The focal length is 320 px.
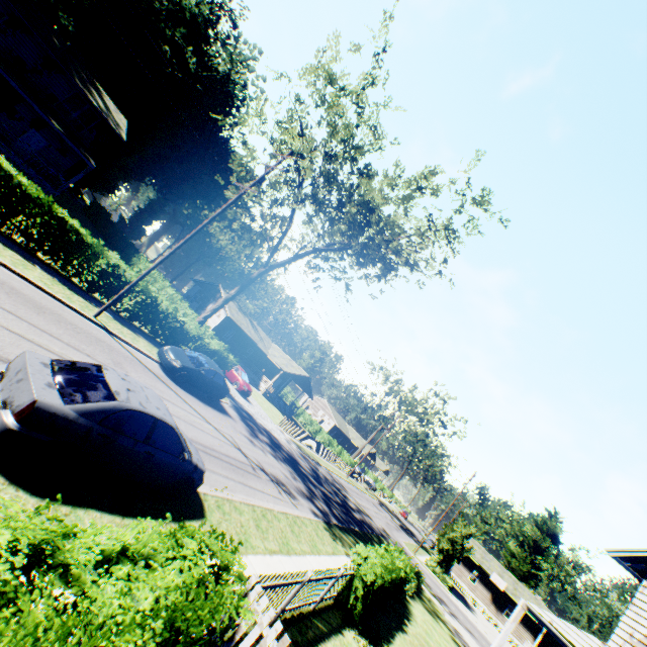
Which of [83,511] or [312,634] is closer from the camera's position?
[83,511]

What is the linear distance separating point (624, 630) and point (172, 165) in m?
62.2

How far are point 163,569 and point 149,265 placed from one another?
3880 cm

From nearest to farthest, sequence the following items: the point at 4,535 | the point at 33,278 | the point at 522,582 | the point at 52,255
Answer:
1. the point at 4,535
2. the point at 33,278
3. the point at 52,255
4. the point at 522,582

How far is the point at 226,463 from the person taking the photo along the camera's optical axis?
12727mm

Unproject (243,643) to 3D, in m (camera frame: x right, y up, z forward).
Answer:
(-1.22, -4.86, 4.91)

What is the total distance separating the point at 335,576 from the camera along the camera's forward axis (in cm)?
900

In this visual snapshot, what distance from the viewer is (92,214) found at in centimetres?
4994

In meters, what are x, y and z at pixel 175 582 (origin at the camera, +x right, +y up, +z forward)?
(-1.55, -2.72, 3.39)

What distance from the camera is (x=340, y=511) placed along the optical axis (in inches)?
912

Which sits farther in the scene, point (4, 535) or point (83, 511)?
point (83, 511)

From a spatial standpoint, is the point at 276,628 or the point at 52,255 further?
the point at 52,255

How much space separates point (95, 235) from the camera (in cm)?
3991

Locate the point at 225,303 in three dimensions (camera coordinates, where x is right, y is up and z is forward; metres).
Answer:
(-7.15, 1.44, 23.70)

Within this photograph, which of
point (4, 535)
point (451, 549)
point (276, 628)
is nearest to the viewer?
point (4, 535)

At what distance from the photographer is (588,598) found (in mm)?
73312

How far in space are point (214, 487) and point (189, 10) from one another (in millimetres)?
58283

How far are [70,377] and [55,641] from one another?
15.5ft

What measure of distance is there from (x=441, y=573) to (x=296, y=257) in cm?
3813

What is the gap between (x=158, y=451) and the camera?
6695 millimetres

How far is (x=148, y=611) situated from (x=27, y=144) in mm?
35828

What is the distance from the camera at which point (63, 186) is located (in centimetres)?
2433

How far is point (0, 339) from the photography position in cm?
749
